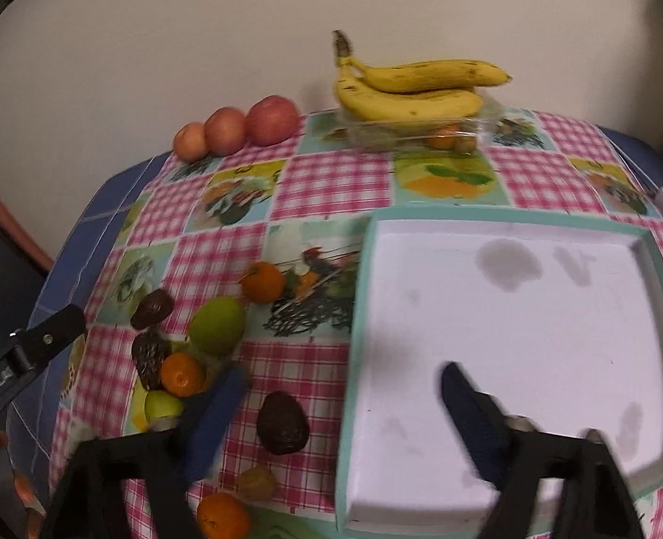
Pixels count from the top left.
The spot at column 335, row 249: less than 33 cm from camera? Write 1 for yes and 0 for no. 1
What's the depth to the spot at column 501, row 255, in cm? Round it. 21
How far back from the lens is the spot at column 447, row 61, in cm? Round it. 25
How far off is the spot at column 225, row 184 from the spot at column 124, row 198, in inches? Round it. 11
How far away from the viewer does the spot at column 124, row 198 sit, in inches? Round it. 18
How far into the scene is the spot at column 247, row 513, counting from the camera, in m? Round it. 0.13
